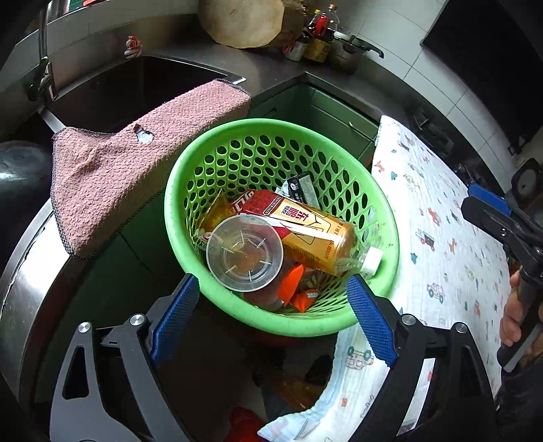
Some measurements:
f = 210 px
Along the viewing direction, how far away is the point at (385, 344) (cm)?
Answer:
6.4 centimetres.
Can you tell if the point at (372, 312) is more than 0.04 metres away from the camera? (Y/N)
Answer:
Y.
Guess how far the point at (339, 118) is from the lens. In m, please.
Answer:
0.647 metres.
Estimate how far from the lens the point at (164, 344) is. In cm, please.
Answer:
6.3 centimetres.
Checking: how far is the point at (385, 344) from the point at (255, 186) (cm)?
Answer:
32.7 centimetres.
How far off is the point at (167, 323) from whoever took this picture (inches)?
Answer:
2.8 inches.
